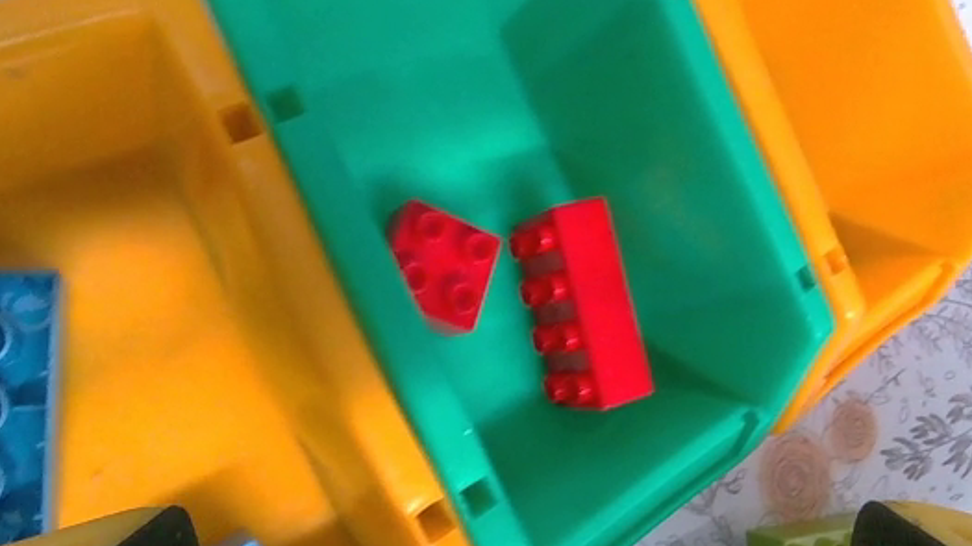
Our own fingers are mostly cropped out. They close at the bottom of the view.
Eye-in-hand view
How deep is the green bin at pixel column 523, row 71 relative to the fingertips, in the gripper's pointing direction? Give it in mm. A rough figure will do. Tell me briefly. 191 mm along the approach axis.
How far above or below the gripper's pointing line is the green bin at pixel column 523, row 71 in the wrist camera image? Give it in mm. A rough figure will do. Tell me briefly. Roughly 25 mm up.
